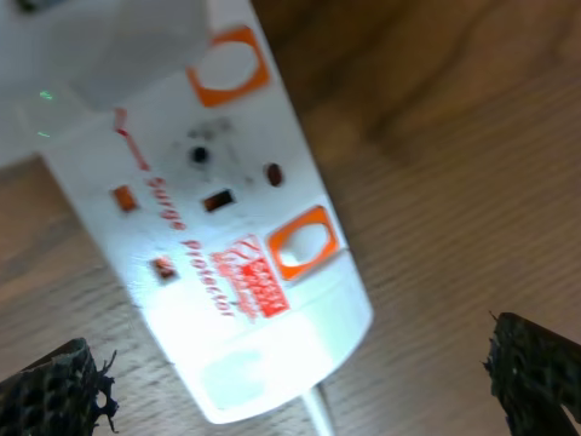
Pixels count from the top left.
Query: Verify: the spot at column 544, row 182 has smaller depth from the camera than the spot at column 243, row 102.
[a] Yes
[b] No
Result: b
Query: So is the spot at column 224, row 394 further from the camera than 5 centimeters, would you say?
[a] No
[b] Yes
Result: b
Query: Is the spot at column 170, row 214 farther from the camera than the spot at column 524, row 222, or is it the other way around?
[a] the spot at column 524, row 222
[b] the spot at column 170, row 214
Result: a
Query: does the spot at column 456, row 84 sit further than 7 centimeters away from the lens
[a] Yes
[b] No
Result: a
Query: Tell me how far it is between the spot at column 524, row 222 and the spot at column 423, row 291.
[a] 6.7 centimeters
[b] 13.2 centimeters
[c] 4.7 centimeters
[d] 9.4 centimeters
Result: c
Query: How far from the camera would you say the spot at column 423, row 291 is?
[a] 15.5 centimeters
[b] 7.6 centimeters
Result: a
